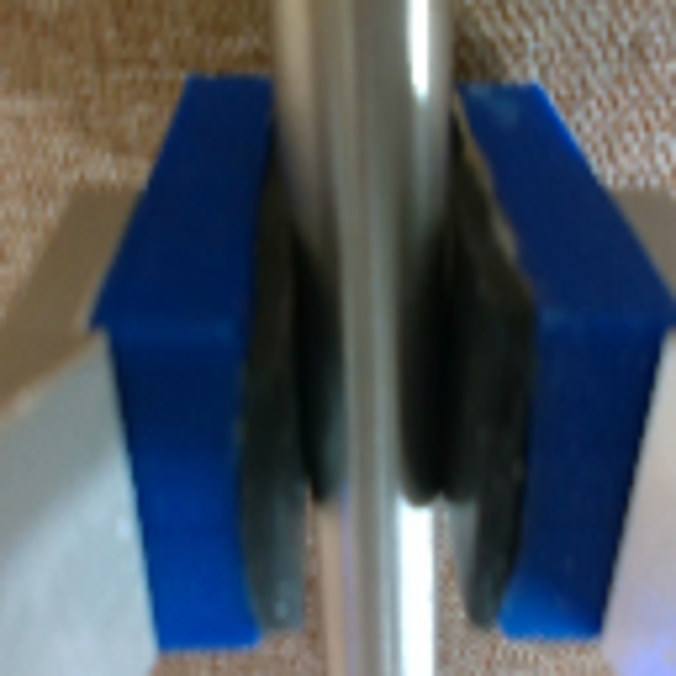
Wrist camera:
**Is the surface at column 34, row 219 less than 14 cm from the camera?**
no

